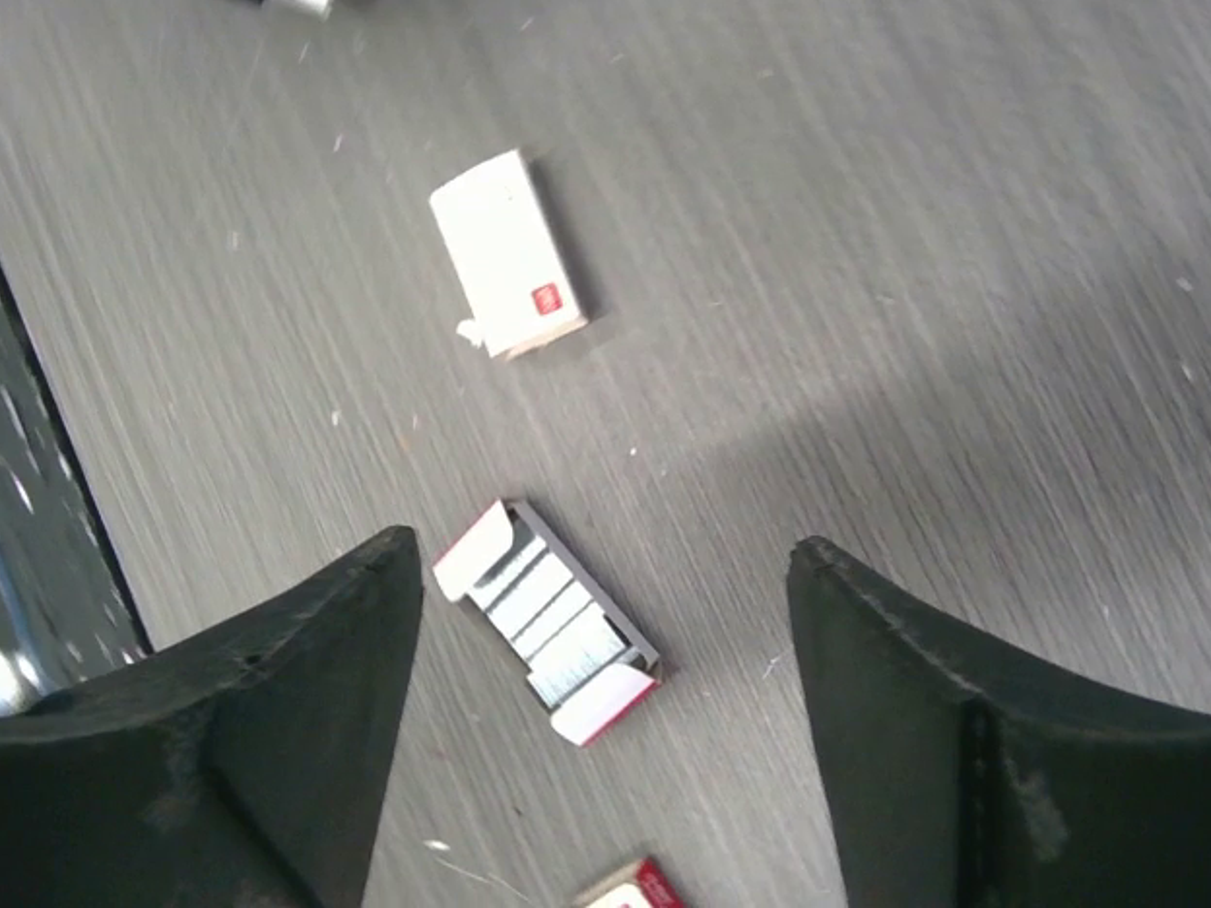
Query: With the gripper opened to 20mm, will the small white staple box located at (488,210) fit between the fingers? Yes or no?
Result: no
